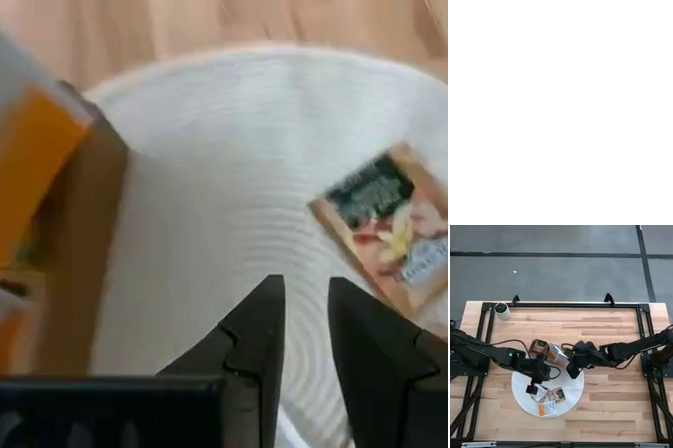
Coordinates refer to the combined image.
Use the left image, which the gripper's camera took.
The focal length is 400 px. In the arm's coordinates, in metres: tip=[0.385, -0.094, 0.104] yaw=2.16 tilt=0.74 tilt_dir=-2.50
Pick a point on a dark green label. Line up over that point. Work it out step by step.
Dark green label: pixel (371, 192)
Going straight down, the gripper lands at: (308, 339)
Error right in the image ≈ 0.036 m
Error up in the image ≈ 0.076 m
Image right, in the arm's axes = (cos(yaw), sin(yaw)) = (cos(2.16), sin(2.16)) = (-0.556, 0.831)
Image up, in the arm's axes = (-sin(yaw), cos(yaw)) = (-0.831, -0.556)
Move = error right · image right + error up · image up = 0.036 · (-0.556, 0.831) + 0.076 · (-0.831, -0.556) = (-0.083, -0.012) m
Target = tip + move = (0.385, -0.094) + (-0.083, -0.012) = (0.302, -0.106) m
Length of the move = √((-0.083)² + (-0.012)²) = 0.084 m
Lined up to begin with (within 0.02 m)? 0.084 ≥ 0.02, so no
